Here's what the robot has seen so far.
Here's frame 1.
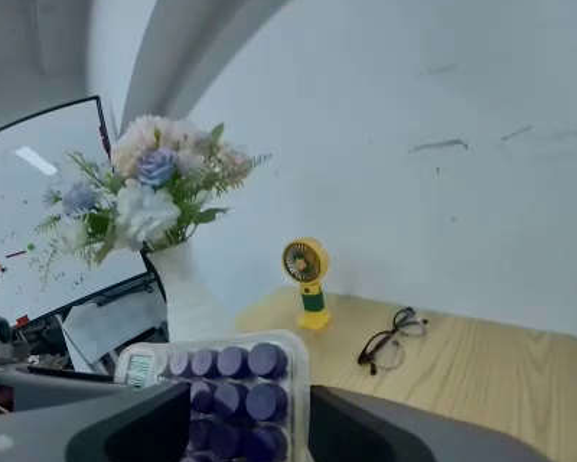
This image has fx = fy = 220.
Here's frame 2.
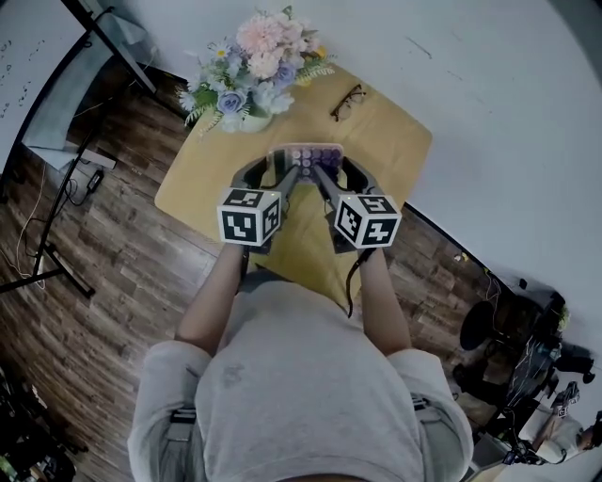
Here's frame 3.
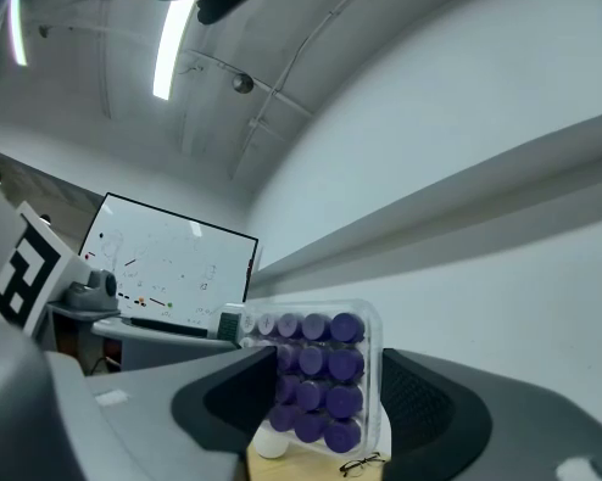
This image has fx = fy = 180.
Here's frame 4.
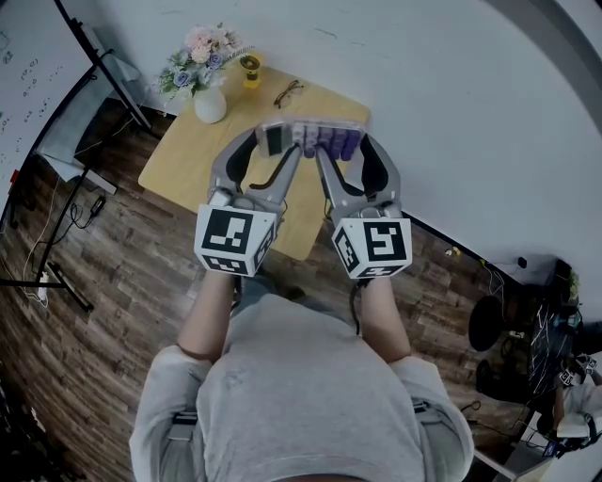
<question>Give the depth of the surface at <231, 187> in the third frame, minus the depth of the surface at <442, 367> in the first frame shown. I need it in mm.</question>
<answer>2477 millimetres</answer>
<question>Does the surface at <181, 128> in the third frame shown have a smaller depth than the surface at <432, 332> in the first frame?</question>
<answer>no</answer>
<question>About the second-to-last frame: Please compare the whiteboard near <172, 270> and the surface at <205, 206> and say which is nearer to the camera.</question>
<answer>the whiteboard near <172, 270></answer>
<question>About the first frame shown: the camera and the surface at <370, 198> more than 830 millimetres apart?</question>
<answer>no</answer>
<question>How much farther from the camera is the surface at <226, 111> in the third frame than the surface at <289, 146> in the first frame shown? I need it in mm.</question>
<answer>1450 millimetres</answer>
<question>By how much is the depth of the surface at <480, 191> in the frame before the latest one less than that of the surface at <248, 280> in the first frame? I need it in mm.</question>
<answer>350 millimetres</answer>
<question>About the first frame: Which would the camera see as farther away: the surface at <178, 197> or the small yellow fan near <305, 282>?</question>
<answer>the small yellow fan near <305, 282></answer>
